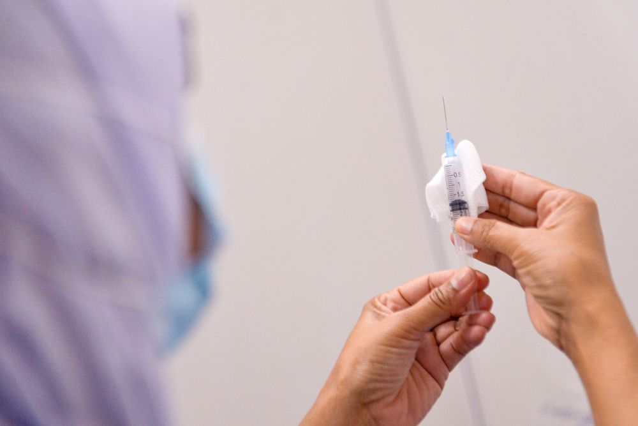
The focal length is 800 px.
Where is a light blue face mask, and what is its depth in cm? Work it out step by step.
Position in the image: (198, 274)
Endpoints: (173, 349), (203, 167)
Span in the image = √((203 - 173)² + (349 - 167)²) = 184 px
Physical span ≈ 10.4 cm
Distance from the camera = focal length × physical span / span in the image = 800 × 10.4 / 184 = 45.2 cm
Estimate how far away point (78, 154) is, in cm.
36.3
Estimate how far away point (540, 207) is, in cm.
63.1
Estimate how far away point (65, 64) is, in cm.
36.1
